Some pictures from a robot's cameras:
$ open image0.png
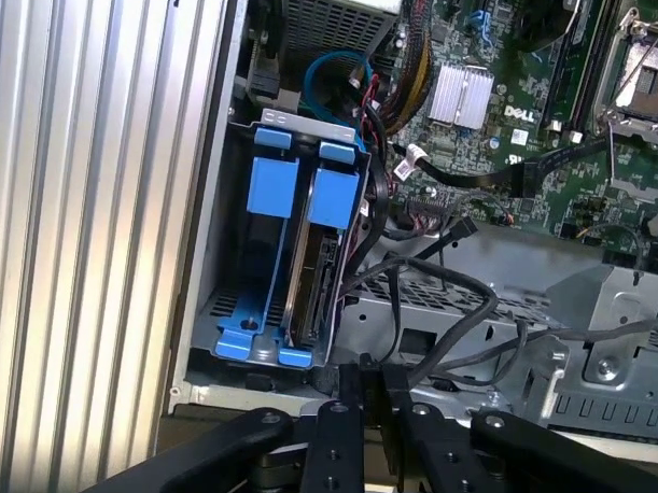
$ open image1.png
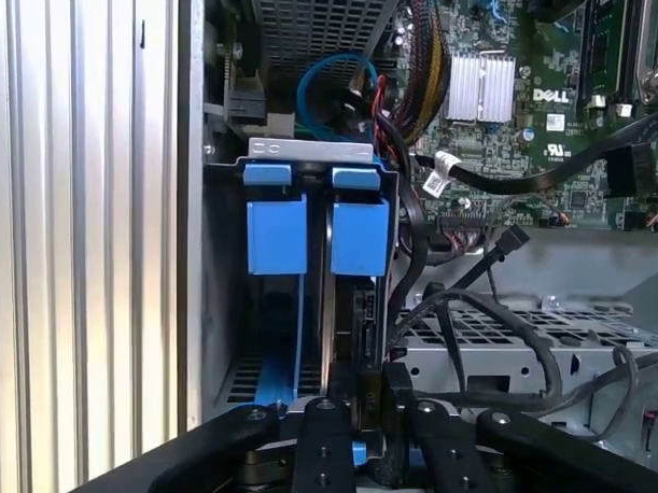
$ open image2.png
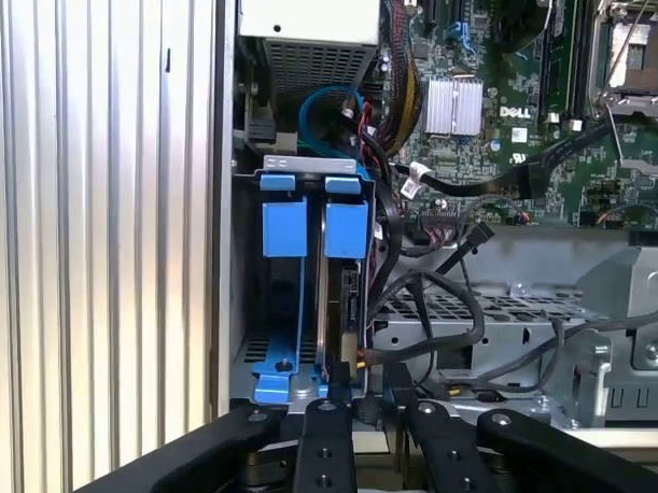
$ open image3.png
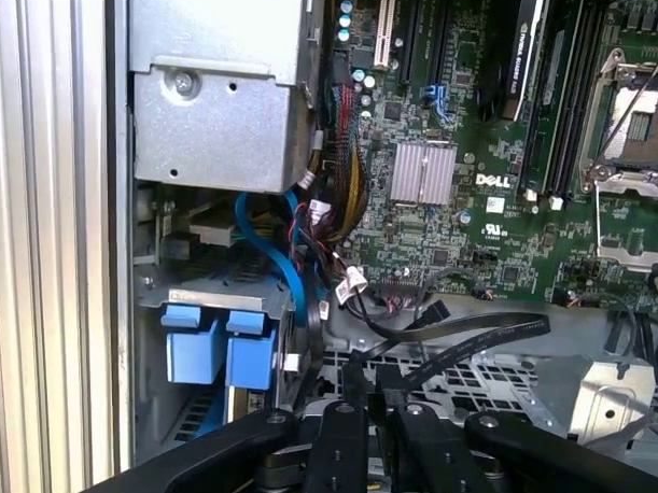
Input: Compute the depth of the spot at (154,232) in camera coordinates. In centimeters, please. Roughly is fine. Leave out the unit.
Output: 21
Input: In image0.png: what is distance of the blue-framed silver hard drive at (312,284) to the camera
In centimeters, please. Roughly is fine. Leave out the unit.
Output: 21
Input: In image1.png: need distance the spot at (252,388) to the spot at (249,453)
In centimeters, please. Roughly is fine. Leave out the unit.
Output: 12
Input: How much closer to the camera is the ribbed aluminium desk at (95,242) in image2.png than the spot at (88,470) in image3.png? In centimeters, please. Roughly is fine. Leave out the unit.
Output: 6
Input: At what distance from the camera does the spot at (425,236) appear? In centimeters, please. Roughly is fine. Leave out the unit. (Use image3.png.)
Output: 33
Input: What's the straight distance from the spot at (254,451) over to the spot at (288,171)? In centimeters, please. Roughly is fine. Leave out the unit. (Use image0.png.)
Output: 13
